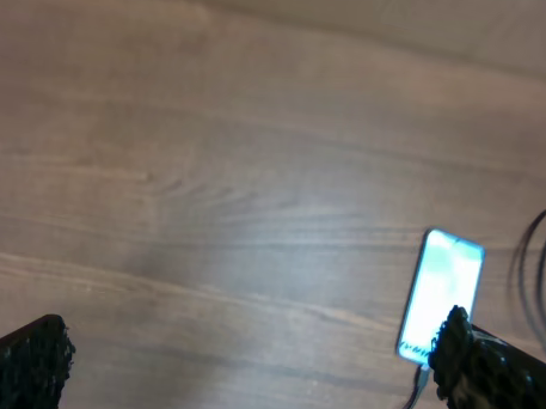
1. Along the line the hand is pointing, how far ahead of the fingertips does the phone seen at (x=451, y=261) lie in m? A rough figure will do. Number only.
0.32
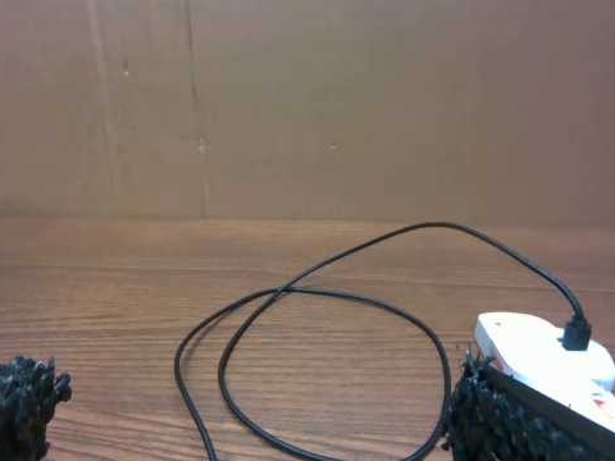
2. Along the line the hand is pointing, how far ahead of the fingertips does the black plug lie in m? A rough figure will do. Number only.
0.15
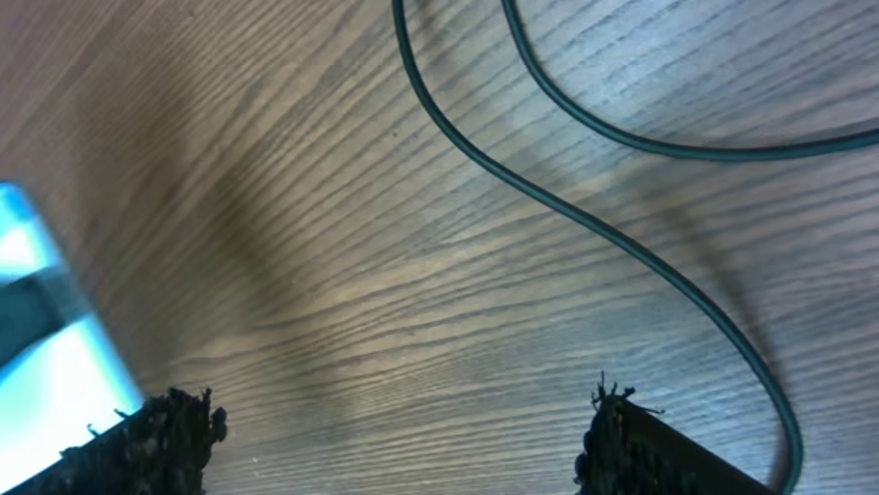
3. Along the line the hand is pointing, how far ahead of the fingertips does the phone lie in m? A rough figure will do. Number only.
0.06
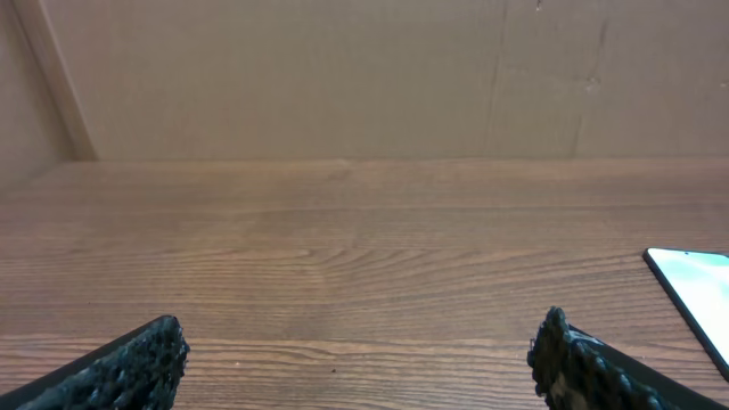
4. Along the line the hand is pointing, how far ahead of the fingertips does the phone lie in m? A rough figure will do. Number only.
0.21
